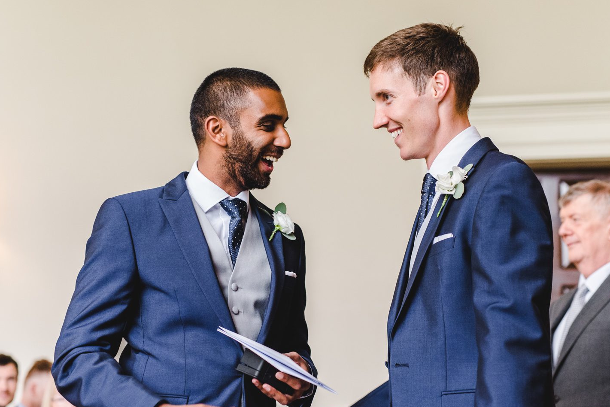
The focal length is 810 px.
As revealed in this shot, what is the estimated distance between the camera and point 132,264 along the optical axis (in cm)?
203

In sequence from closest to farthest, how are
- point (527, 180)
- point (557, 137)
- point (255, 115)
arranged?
point (527, 180) → point (255, 115) → point (557, 137)

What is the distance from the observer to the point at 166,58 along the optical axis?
193 inches

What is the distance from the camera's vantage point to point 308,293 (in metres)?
4.54

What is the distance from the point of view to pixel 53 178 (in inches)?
194

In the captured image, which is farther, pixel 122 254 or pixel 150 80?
pixel 150 80

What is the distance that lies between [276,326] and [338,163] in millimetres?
2553

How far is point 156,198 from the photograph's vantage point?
2.17m

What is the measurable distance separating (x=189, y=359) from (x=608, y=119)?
3184 millimetres

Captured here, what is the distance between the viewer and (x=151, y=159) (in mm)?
4831

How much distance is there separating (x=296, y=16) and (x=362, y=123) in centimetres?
77

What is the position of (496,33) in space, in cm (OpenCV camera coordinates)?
(108, -96, 457)

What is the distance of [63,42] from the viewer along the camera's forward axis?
5.03 m

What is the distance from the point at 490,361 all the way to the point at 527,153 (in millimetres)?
3003

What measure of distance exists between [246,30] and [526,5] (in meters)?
1.62

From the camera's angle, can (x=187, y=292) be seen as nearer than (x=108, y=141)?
Yes

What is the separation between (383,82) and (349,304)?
2.60 metres

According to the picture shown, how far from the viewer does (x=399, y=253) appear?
4.51m

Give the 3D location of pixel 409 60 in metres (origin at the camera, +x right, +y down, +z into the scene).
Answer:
(0.26, -0.36, 2.02)

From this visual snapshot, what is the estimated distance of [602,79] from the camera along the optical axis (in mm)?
4454

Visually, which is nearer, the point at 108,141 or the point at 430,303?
the point at 430,303

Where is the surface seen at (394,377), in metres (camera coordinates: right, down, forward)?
(0.21, 0.40, 1.87)

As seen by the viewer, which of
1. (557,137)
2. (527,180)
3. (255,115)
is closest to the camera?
(527,180)
